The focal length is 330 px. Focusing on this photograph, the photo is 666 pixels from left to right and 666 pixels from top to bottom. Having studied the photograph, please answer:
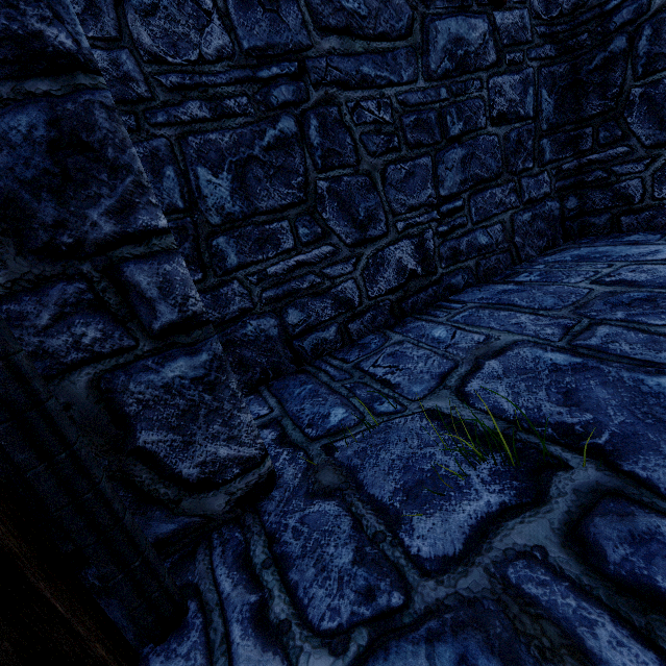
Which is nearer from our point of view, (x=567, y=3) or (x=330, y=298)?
(x=330, y=298)

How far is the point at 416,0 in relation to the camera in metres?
3.53

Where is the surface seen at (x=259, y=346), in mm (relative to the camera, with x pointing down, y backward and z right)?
(142, -3485, -773)

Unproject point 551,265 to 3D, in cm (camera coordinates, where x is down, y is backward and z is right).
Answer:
(-91, -447, 293)

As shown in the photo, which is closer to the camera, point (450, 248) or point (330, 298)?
point (330, 298)

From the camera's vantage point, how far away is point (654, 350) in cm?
225

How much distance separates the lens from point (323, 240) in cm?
357

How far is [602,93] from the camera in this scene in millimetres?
4452

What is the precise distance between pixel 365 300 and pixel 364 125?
1858mm

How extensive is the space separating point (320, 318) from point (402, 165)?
1991 mm

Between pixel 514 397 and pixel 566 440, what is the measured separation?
18.3 inches

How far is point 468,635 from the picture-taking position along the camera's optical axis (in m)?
1.15

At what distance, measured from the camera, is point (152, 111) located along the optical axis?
9.01 feet

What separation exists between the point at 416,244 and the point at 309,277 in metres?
1.46

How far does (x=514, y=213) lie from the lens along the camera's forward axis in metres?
4.70

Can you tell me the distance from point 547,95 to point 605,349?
4.10 m

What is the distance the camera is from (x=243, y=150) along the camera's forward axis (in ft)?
10.1

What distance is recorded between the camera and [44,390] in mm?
1154

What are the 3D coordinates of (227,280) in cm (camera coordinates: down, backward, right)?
(-50, -323, -102)

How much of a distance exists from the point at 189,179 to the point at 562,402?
3.34 m

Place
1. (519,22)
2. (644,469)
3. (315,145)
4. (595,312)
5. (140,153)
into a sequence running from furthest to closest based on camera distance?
(519,22) > (315,145) > (595,312) > (140,153) > (644,469)

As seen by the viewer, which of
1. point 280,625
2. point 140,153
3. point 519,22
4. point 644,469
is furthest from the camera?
point 519,22

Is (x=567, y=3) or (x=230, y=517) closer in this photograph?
(x=230, y=517)
